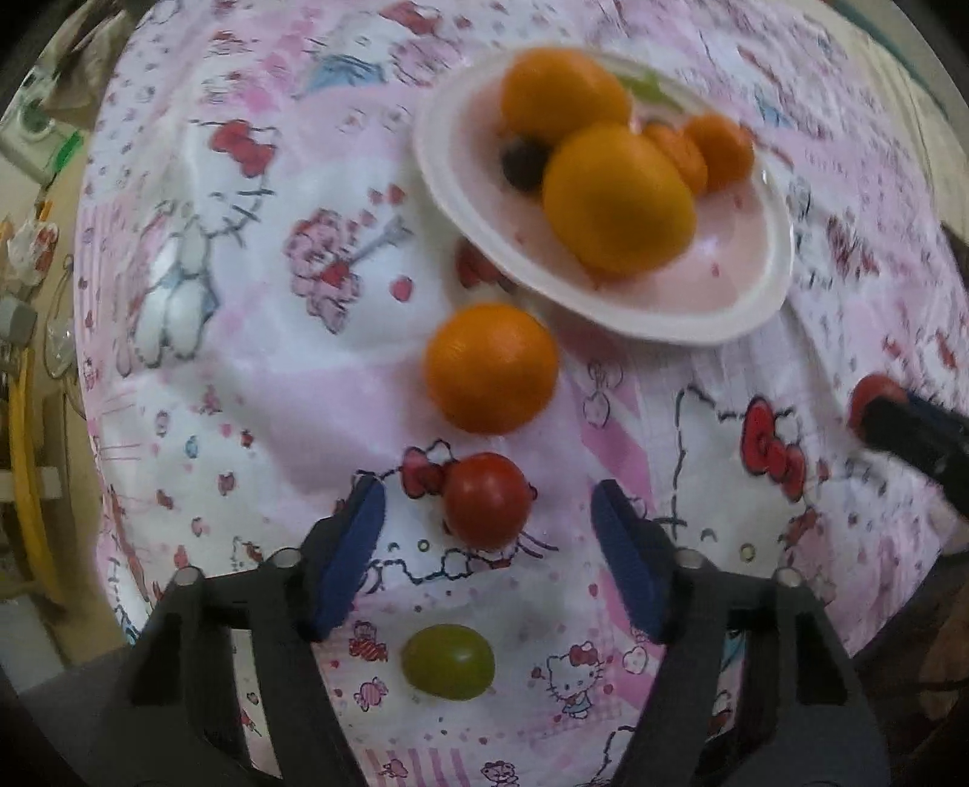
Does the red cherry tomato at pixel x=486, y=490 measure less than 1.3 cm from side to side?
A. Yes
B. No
B.
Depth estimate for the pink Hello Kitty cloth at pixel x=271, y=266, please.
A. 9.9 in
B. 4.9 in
B.
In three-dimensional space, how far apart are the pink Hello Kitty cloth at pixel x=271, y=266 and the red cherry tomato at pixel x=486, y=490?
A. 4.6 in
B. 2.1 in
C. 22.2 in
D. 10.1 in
A.
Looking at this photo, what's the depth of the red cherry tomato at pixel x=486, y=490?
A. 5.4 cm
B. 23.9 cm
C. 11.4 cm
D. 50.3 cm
C.
